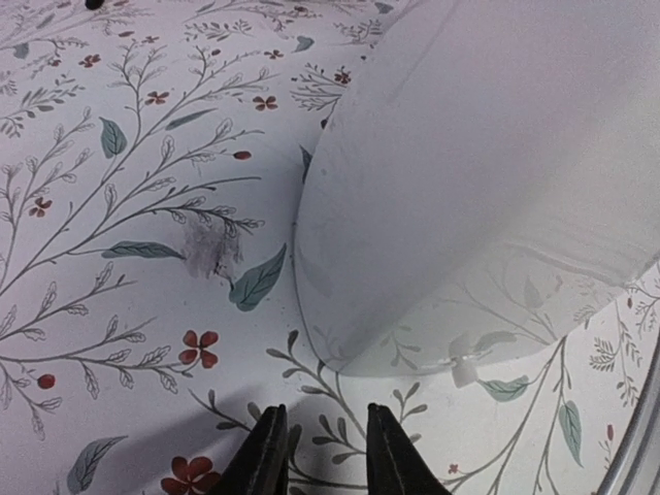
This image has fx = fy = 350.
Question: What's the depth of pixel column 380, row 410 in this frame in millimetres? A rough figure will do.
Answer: 86 millimetres

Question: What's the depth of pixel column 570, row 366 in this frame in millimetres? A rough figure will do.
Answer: 135 millimetres

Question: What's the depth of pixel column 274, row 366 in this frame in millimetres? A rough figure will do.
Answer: 116 millimetres

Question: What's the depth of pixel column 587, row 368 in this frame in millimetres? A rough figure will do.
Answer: 136 millimetres

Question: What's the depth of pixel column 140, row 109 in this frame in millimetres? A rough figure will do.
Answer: 164 millimetres

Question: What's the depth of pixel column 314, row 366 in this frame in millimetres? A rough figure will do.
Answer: 118 millimetres

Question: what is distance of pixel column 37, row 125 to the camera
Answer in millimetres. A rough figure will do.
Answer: 147 millimetres

